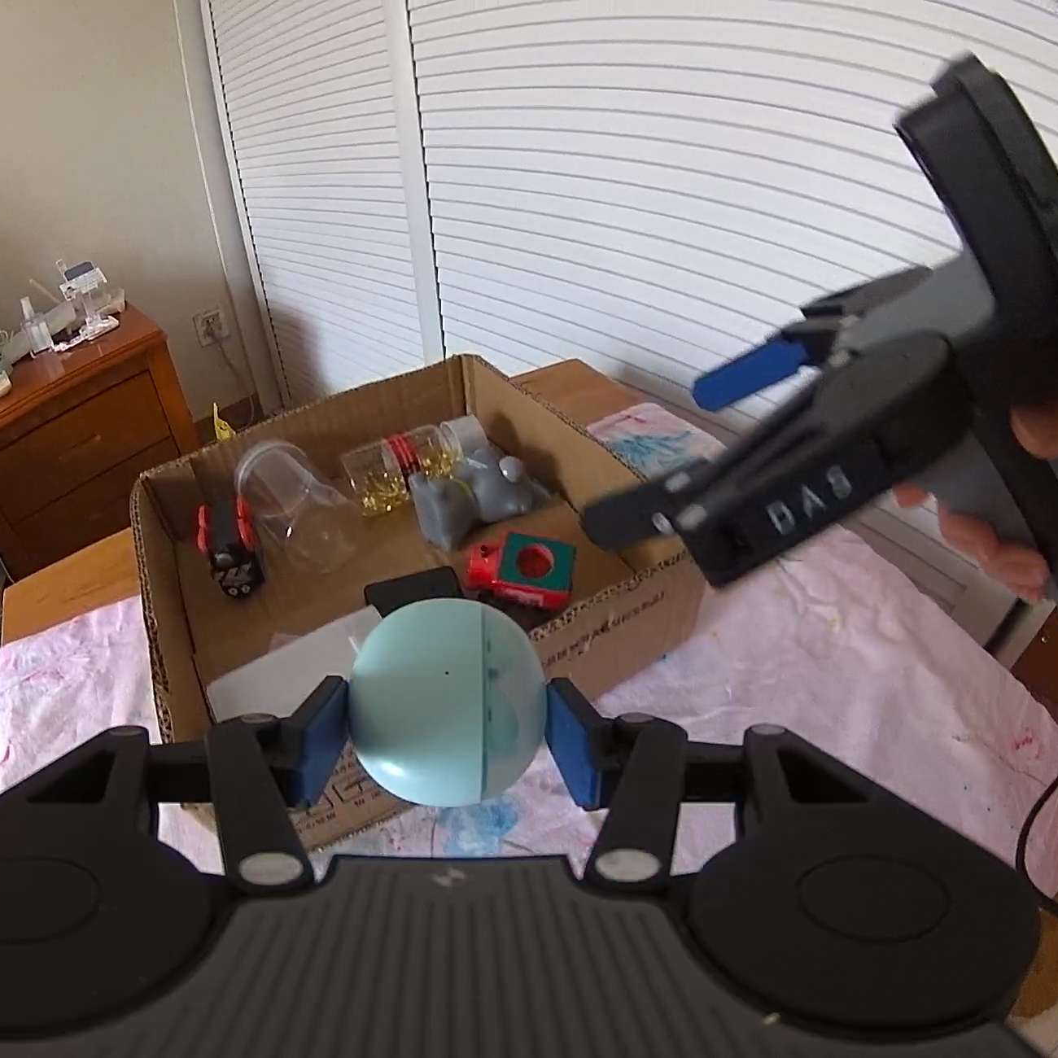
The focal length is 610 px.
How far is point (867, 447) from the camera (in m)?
0.104
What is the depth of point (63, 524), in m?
1.005
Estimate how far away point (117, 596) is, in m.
0.379
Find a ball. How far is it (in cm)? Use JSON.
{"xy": [448, 705], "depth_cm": 13.0}
